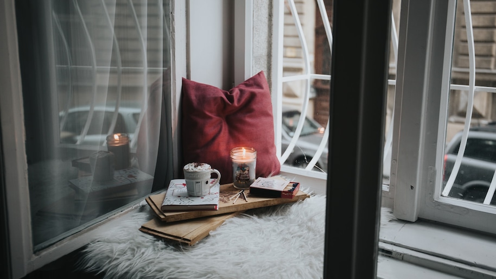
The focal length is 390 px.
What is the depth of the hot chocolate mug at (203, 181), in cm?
126.4
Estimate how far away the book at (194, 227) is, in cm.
115.8
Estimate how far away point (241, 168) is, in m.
1.416
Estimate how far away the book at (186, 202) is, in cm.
122.6
